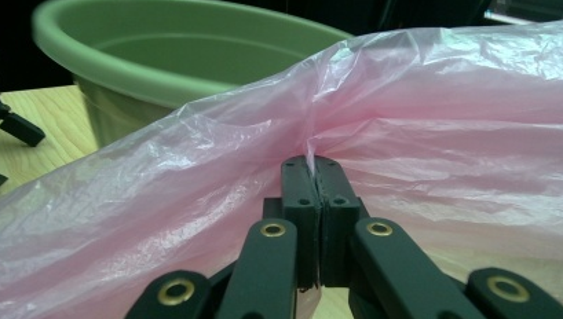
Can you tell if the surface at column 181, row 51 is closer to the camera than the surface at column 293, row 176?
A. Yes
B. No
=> B. No
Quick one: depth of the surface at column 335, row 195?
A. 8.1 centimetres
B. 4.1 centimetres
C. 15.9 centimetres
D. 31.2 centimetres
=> A. 8.1 centimetres
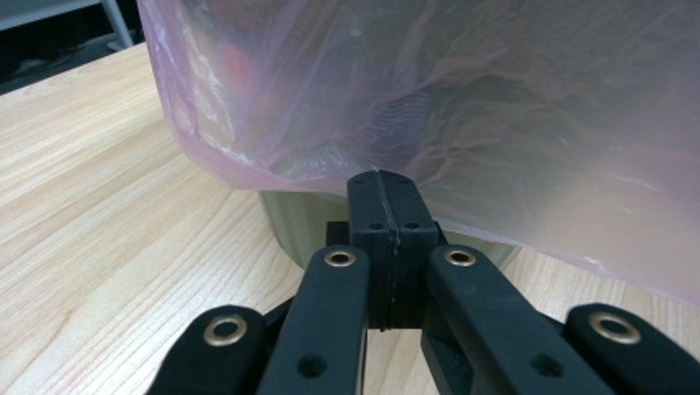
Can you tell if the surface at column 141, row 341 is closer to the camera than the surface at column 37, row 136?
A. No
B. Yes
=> B. Yes
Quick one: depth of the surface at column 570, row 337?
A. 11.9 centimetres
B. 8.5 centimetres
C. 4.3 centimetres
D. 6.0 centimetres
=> D. 6.0 centimetres
